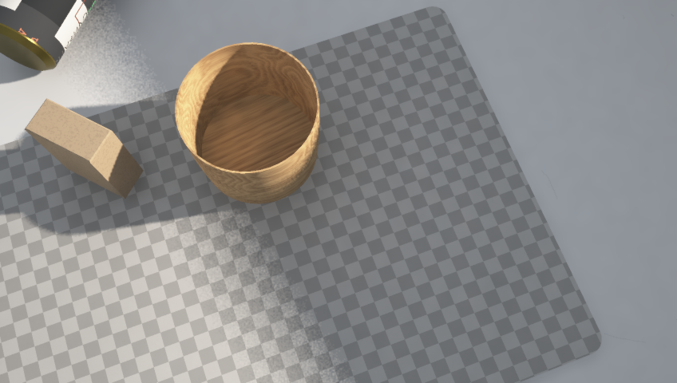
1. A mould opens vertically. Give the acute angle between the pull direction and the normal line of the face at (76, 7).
Around 78 deg.
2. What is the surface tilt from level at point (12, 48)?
Around 90 deg.
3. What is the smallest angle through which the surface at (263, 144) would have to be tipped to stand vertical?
Around 90 deg.
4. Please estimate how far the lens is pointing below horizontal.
Around 72 deg.
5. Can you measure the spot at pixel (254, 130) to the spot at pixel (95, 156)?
Around 4.3 inches.
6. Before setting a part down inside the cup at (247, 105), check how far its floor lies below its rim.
Around 2.4 inches.
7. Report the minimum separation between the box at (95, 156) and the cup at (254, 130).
Around 1.4 inches.
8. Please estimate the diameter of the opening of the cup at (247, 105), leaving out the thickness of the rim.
Around 3.1 inches.
